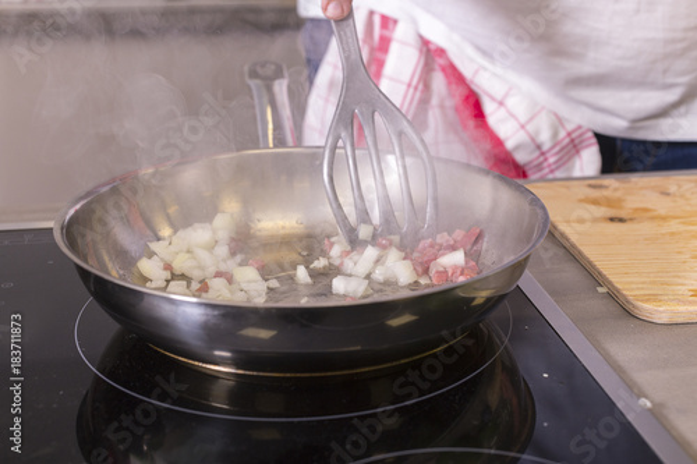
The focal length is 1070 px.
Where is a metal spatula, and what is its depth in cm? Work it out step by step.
Location: (396, 128)
Endpoints: (340, 20), (404, 243)
Span in the image = √((404 − 340)² + (243 − 20)²) = 232 px
Real span ≈ 14.3 cm
Depth = focal length × real span / span in the image = 1070 × 14.3 / 232 = 66.0 cm
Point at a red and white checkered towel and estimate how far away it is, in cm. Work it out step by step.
Location: (456, 106)
Endpoints: (325, 56), (598, 165)
Span in the image = √((598 − 325)² + (165 − 56)²) = 294 px
Real span ≈ 24.5 cm
Depth = focal length × real span / span in the image = 1070 × 24.5 / 294 = 89.2 cm
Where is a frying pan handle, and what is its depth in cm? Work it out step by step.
Location: (271, 103)
Endpoints: (262, 62), (280, 145)
Span in the image = √((280 − 262)² + (145 − 62)²) = 85 px
Real span ≈ 6.5 cm
Depth = focal length × real span / span in the image = 1070 × 6.5 / 85 = 81.8 cm
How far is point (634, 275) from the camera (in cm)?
62.9
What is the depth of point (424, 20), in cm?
86.3
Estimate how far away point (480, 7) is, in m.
0.849
